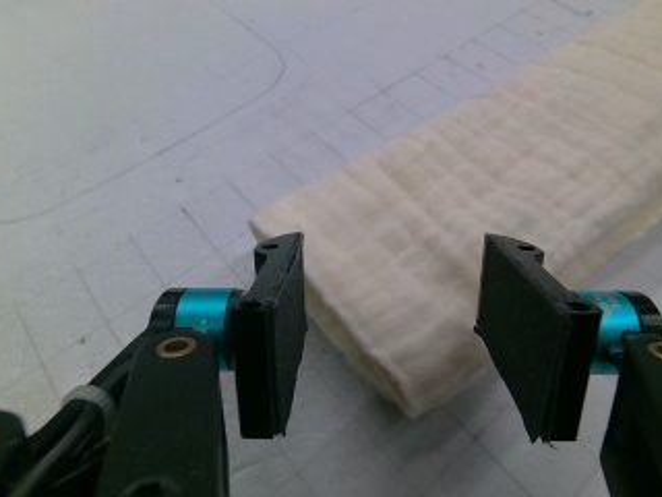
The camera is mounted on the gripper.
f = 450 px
Of the spot at pixel (367, 359) and the spot at pixel (640, 344), the more remote from the camera is the spot at pixel (367, 359).
Along the camera's viewing axis, the spot at pixel (375, 253) is 12.1 cm out.
Between the spot at pixel (578, 466) and the spot at pixel (332, 65), the more distant from the lens is the spot at pixel (332, 65).
Between the spot at pixel (218, 100) and the spot at pixel (543, 359), the lens is nearest to the spot at pixel (543, 359).
The 3D distance between the spot at pixel (332, 65) and the spot at pixel (367, 359) comes to 14.9 cm.
Measured point to point, the spot at pixel (578, 466) and the spot at pixel (640, 344) are 6.1 cm apart.
